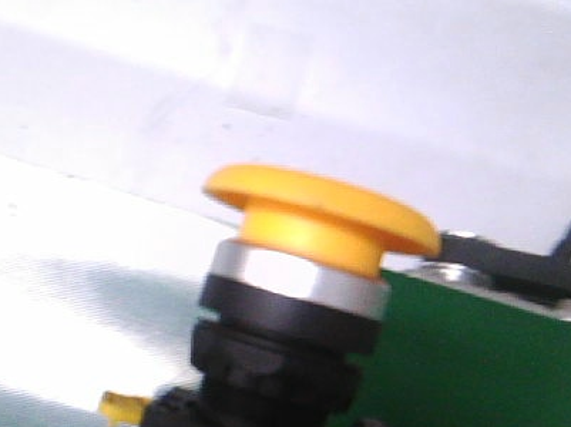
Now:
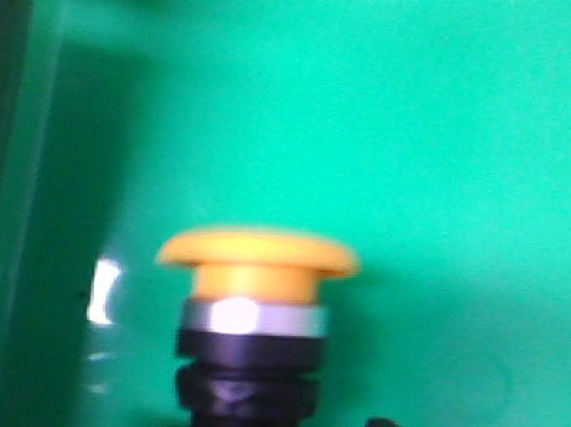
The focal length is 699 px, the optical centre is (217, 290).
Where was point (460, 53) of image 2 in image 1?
out of view
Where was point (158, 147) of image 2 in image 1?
out of view
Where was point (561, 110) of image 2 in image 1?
out of view
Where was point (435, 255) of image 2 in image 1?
out of view
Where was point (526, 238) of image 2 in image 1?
out of view
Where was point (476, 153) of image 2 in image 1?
out of view
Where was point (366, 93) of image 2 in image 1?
out of view
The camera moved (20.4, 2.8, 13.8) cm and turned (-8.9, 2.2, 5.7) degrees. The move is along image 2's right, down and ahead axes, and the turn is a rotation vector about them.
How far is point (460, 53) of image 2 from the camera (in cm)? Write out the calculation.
Match in image 1: out of view, so can't triangulate
Estimated depth: about 16.7 cm
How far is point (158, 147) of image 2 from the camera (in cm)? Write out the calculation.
Match in image 1: out of view, so can't triangulate
Estimated depth: about 16.1 cm
